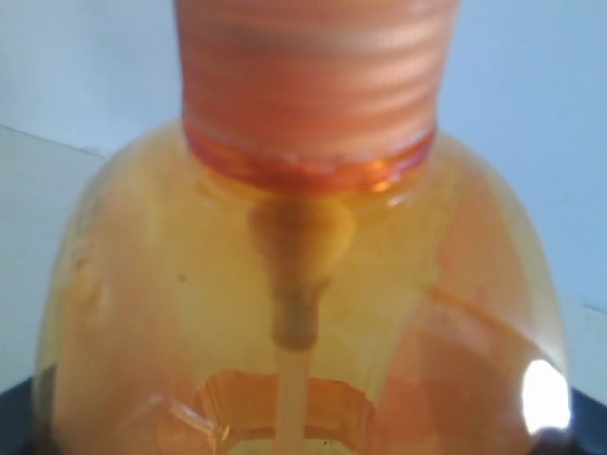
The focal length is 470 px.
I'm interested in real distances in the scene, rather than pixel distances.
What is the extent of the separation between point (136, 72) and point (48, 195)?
149mm

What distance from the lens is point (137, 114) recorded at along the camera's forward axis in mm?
452

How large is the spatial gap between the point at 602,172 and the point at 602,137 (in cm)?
4.1

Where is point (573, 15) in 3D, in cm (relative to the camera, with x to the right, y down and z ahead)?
(19.5, -13.9, 34.0)

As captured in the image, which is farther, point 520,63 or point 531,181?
point 531,181

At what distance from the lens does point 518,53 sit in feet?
1.20

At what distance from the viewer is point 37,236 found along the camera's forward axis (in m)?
0.42

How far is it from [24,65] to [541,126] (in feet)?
1.52

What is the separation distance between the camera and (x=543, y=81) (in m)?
0.38

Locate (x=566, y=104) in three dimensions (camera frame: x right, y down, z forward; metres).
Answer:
(0.219, -0.086, 0.391)

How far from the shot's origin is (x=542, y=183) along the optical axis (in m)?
0.45

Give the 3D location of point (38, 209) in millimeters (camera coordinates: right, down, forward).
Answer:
(-245, 2, 439)

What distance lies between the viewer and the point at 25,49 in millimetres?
418

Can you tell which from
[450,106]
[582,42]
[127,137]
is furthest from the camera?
[127,137]

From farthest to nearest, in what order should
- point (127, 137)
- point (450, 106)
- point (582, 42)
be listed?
point (127, 137) > point (450, 106) > point (582, 42)

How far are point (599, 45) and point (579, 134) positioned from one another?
8.2 cm

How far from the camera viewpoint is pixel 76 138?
48.3 cm

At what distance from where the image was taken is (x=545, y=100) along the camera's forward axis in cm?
39.1

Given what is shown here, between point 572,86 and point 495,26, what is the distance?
3.40 inches

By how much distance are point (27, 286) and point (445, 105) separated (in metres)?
0.38

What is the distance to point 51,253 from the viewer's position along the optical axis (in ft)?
1.35

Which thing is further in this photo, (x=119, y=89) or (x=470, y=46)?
(x=119, y=89)

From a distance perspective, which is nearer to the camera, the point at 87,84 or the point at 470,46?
the point at 470,46
